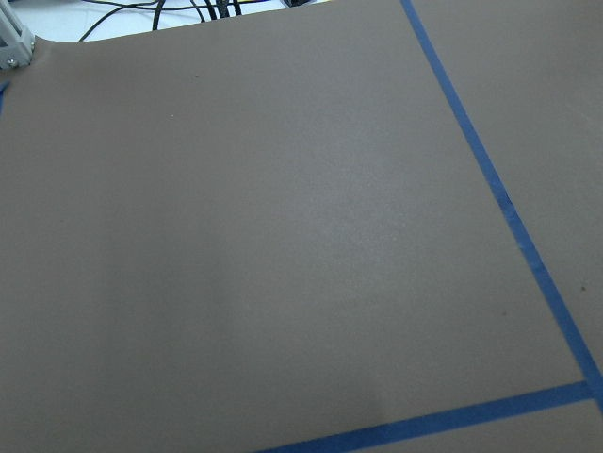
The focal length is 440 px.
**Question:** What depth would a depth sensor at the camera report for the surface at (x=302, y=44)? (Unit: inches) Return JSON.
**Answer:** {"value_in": 16.5}

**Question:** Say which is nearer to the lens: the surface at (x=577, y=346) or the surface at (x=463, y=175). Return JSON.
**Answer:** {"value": "surface at (x=577, y=346)"}

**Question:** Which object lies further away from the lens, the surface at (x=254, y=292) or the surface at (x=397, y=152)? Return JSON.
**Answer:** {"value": "surface at (x=397, y=152)"}

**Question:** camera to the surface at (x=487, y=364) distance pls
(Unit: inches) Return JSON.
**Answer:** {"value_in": 10.2}

